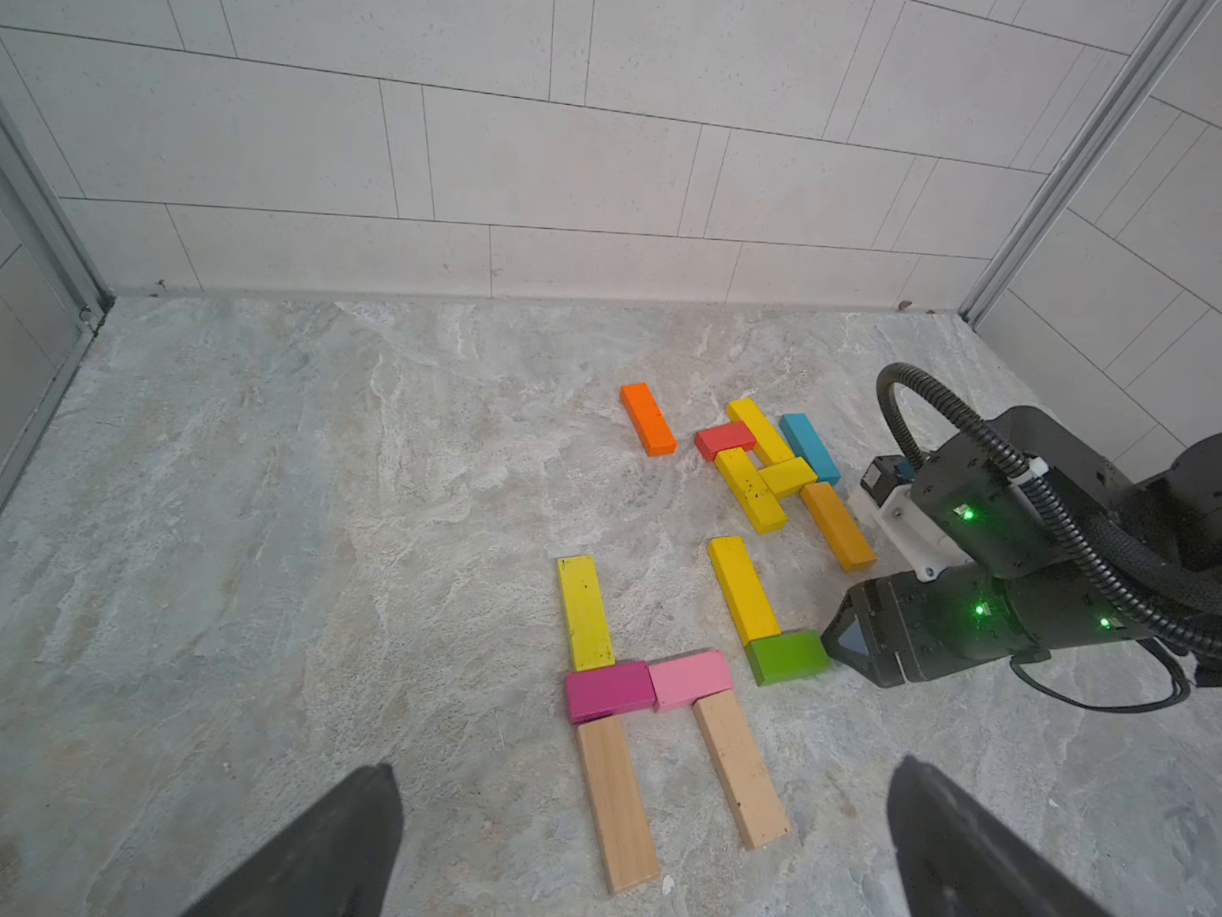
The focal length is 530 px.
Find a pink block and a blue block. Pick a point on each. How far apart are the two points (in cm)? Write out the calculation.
Pink block: at (687, 678), depth: about 38.0 cm
Blue block: at (797, 428), depth: about 57.1 cm
Difference in the image plane: about 22.9 cm
Depth difference = 57.1 - 38.0 = 19.1 cm
Distance = sqrt(difference in the image plane^2 + depth difference^2) = sqrt(22.9^2 + 19.1^2) = 29.8 cm
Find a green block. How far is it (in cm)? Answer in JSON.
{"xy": [782, 658], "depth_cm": 40.2}
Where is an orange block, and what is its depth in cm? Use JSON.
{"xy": [640, 402], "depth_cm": 54.8}
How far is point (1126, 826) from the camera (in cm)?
38.4
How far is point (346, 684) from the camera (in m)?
0.34
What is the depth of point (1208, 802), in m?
0.41
